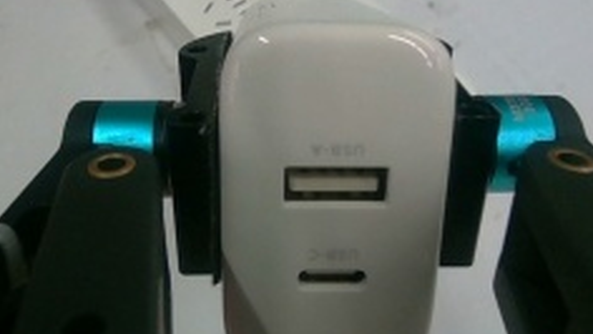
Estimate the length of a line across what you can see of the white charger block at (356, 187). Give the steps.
Physical span ≈ 3.4 cm
Endpoints: (222, 187), (443, 187)
Span in the image = 443 - 222 = 221 px
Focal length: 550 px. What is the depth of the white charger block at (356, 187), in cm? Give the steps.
Distance = focal length · physical span / span in the image = 550 · 3.4 / 221 = 8.5 cm
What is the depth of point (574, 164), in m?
0.08
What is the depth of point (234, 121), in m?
0.08
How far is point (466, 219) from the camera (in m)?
0.09
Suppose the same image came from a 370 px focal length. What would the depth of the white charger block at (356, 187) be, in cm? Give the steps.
Distance = focal length · physical span / span in the image = 370 · 3.4 / 221 = 5.7 cm
